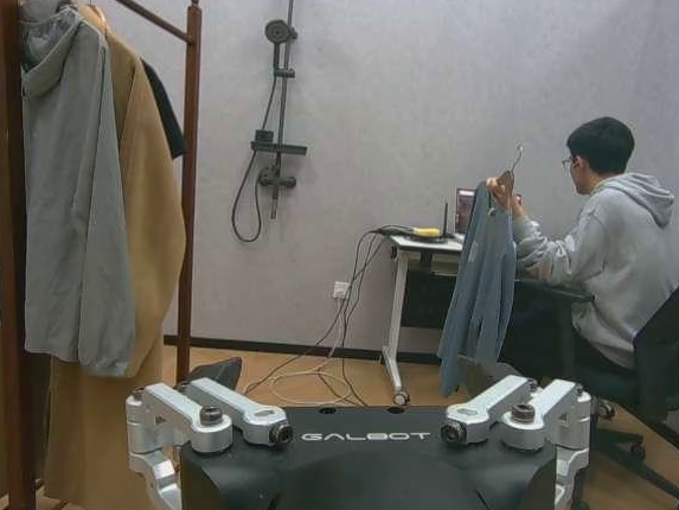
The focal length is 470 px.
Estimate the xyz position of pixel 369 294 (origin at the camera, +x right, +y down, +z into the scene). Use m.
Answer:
(0.159, 0.217, 2.561)

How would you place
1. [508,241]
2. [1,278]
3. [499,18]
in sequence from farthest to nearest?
[499,18]
[508,241]
[1,278]

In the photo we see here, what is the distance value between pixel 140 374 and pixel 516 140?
7.044 feet

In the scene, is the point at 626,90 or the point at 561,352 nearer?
the point at 561,352

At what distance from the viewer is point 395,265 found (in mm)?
2539

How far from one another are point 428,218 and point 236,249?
1033mm

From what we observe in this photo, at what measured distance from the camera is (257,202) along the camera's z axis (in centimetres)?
243.6

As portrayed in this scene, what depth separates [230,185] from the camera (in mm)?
2415

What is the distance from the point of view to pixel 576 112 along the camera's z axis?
2.46 meters

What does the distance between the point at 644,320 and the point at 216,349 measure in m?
1.97

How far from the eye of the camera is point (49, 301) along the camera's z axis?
0.89m

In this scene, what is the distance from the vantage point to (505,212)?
1.44m

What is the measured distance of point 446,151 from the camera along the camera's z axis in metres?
2.46

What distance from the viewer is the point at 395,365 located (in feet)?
7.70

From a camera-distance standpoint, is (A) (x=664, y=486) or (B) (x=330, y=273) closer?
(A) (x=664, y=486)

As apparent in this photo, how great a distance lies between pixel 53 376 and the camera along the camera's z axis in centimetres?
101.1

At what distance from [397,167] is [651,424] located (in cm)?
168.2

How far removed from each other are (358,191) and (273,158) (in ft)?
1.55

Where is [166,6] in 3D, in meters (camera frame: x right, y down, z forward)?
(-0.842, -1.208, 2.250)

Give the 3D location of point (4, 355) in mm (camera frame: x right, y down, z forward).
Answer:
(-663, 198, 899)

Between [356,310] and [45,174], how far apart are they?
6.197ft

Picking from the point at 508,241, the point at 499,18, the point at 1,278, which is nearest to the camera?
the point at 1,278
